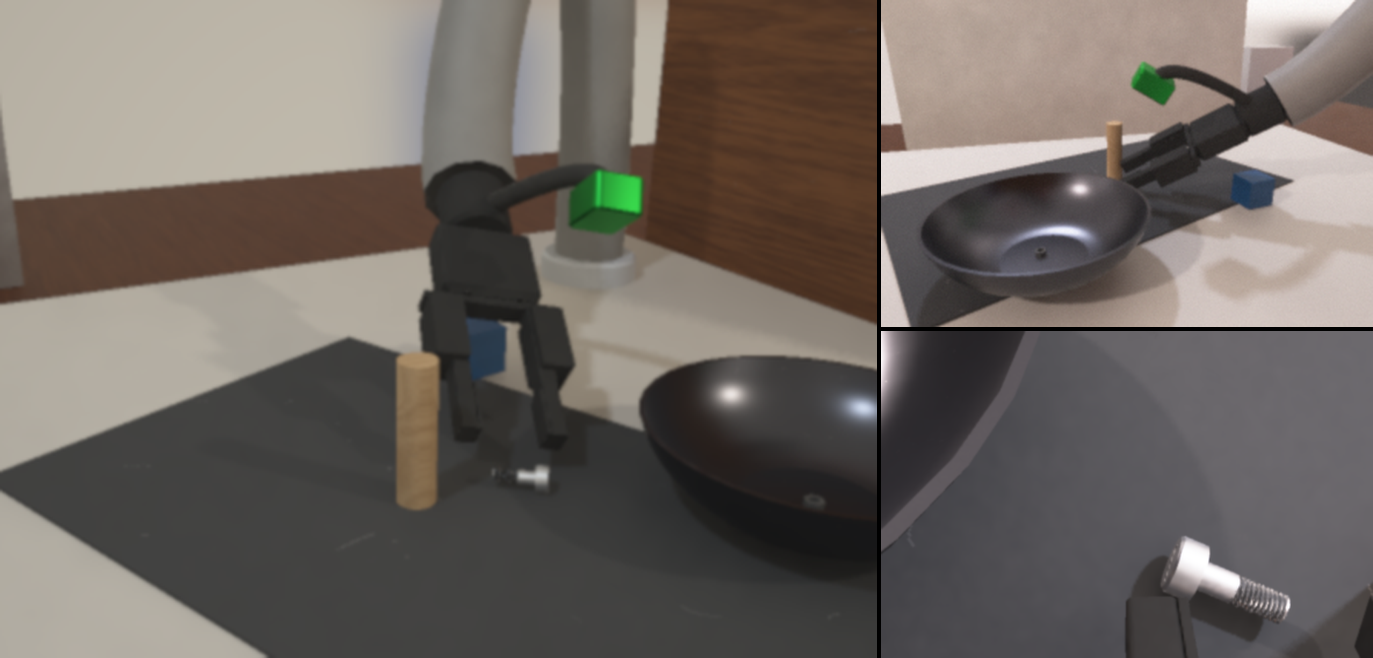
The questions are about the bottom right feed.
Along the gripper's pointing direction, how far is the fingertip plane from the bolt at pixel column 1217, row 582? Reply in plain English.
Estimated 18 mm.
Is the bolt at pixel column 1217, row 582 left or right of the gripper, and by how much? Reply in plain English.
8 mm to the left or so.
